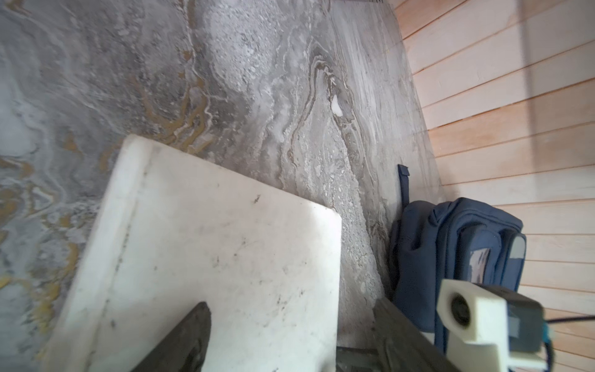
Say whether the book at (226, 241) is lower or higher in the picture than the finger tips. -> higher
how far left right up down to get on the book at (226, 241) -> 3.2 cm to the left / 2.0 cm up
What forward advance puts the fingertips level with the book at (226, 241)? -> 2.1 cm
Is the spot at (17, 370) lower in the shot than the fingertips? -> yes
